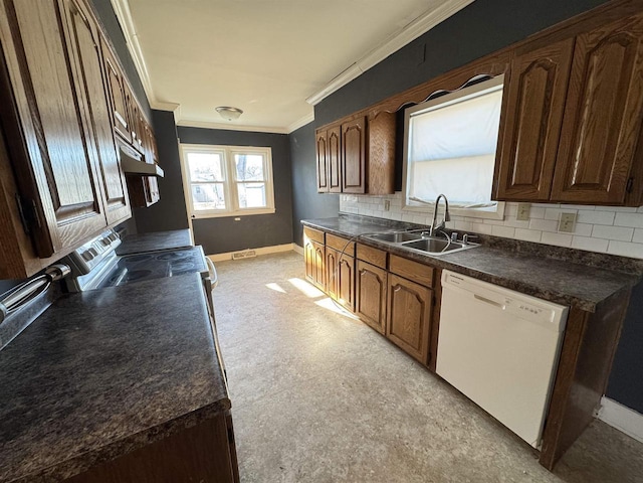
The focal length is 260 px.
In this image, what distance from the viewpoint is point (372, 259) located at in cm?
237

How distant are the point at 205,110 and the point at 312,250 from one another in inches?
109

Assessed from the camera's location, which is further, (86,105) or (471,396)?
(471,396)

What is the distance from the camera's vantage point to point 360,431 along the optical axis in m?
1.54

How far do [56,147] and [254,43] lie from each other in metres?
2.15

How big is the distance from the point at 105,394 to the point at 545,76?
2.23 m

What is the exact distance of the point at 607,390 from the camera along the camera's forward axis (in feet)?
5.08

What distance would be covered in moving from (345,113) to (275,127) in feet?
8.07

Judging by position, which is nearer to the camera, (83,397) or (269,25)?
(83,397)

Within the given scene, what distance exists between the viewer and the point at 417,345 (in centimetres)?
200

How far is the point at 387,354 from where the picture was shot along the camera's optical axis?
7.31ft

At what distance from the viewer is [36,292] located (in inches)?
41.0

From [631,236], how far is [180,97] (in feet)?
14.7

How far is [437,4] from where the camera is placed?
6.01ft

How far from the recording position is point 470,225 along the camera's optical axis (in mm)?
2131

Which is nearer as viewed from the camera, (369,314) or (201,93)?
(369,314)

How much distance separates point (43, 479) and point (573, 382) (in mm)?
1851

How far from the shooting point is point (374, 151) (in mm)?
2713

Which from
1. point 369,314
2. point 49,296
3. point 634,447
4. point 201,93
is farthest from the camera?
point 201,93

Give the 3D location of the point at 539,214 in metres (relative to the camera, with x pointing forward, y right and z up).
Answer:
(1.71, 1.43, 0.17)

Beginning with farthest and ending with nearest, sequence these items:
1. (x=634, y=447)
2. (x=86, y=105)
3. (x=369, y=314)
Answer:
(x=369, y=314), (x=634, y=447), (x=86, y=105)

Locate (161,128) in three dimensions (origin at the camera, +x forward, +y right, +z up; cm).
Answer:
(364, -225, 158)

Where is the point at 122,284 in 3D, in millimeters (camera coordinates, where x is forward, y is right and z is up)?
(1444, -1108, -237)
